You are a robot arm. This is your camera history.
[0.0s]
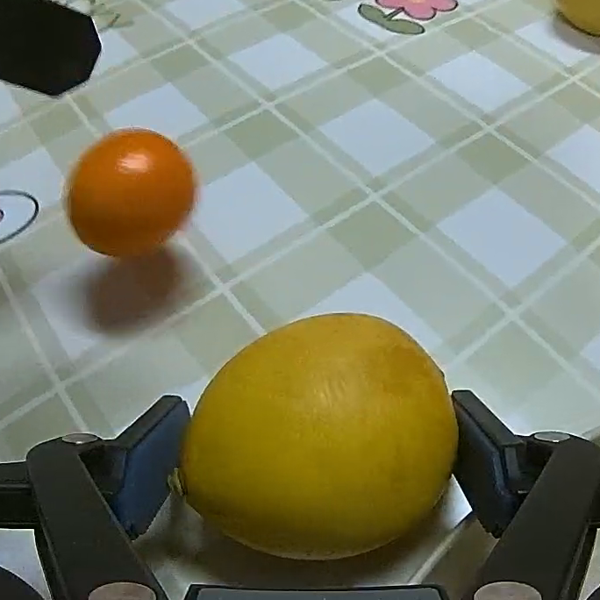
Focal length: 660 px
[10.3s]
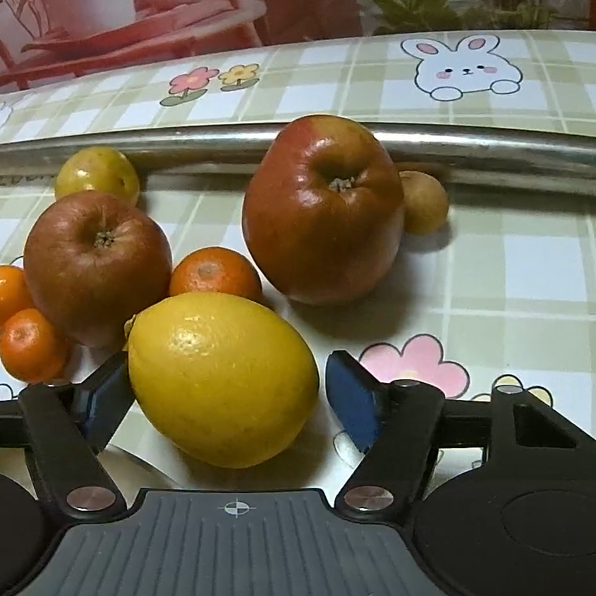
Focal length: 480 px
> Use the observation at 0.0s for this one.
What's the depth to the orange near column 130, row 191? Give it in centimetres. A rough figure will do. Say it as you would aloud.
Seventeen centimetres.
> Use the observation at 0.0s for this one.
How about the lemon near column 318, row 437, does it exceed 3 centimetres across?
Yes.
